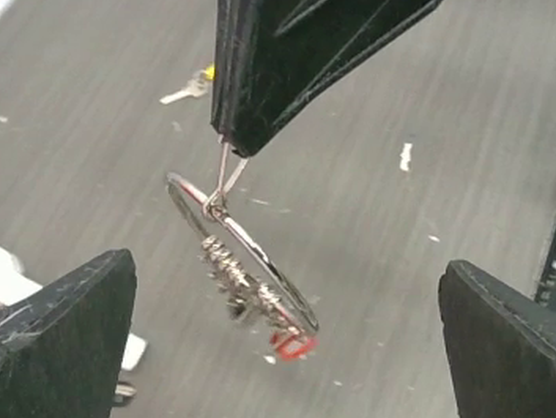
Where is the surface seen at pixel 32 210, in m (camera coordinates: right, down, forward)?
(-0.256, 0.001, 0.650)

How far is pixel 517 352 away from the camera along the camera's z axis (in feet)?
0.32

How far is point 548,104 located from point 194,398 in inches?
17.55

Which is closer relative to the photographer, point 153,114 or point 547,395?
point 547,395

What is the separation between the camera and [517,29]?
662mm

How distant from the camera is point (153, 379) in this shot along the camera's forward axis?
1.814 ft

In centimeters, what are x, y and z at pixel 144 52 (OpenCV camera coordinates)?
(-15.6, -18.3, 72.3)

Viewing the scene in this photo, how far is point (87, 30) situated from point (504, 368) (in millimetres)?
745

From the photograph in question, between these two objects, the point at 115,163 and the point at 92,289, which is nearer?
the point at 92,289

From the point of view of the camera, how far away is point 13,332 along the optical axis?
94 millimetres

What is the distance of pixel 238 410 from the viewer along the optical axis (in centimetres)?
53.0

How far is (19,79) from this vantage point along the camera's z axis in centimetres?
73.4

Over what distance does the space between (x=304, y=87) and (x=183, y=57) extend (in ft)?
1.81

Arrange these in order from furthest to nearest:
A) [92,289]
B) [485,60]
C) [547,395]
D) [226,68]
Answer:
[485,60] → [226,68] → [92,289] → [547,395]

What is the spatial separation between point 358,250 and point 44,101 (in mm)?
403

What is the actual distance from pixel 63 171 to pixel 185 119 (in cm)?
14.1

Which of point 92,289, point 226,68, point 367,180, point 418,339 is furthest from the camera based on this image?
point 367,180

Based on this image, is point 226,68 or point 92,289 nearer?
point 92,289

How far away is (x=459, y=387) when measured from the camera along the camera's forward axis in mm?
132

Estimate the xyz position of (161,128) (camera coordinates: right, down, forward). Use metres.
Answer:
(-0.126, -0.087, 0.672)

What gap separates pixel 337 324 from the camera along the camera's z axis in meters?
0.55

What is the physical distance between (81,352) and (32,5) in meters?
0.78

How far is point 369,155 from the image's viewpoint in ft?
2.03
